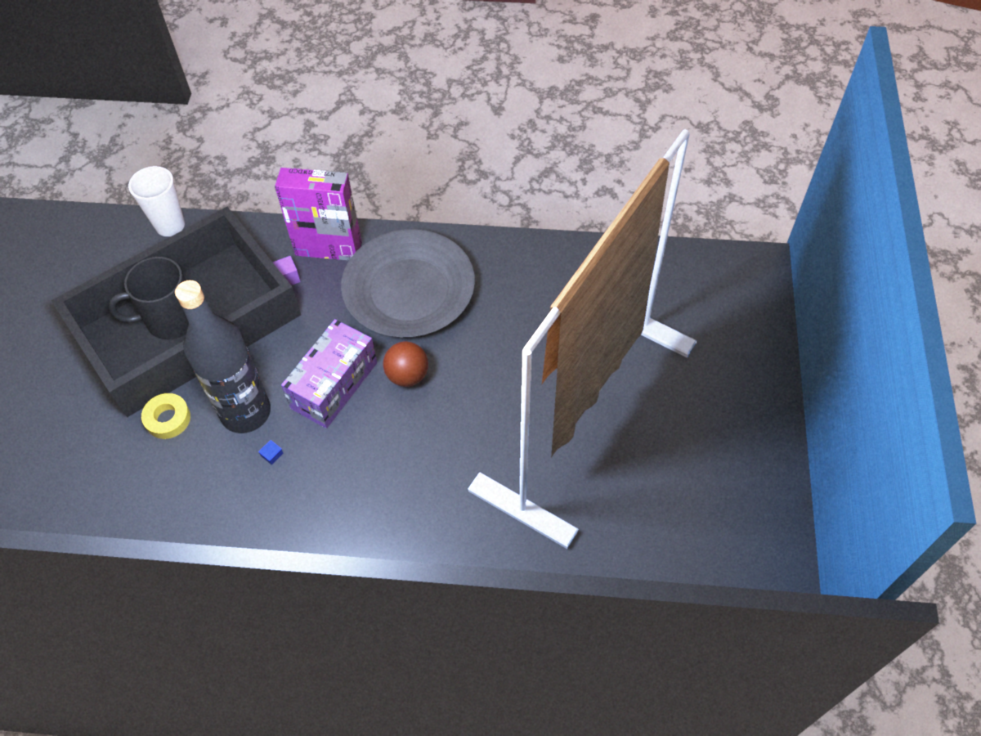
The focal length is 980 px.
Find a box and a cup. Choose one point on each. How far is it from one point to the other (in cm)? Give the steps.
Box: at (319, 213), depth: about 149.0 cm
Cup: at (158, 199), depth: about 153.1 cm
Offset in the image plane: about 26.1 cm
Depth offset = 153.1 - 149.0 = 4.1 cm
Total distance = sqrt(offset in the image plane^2 + depth offset^2) = sqrt(26.1^2 + 4.1^2) = 26.4 cm
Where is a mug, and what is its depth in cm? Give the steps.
Position in the image: (154, 286)
Opposite edges: (145, 323), (173, 261)
Span in pixels = sqrt((173 - 145)^2 + (323 - 261)^2) = 68 px
True span: about 10.3 cm
Distance = focal length * true span / span in pixels = 980 * 10.3 / 68 = 148.4 cm
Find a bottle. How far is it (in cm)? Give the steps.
Position in the image: (222, 364)
Opposite edges: (192, 369), (244, 343)
Span in pixels = sqrt((244 - 192)^2 + (369 - 343)^2) = 58 px
True span: about 7.4 cm
Distance = focal length * true span / span in pixels = 980 * 7.4 / 58 = 125.0 cm
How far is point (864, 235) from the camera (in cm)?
120.1
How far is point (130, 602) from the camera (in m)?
1.14
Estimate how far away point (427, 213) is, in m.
2.74
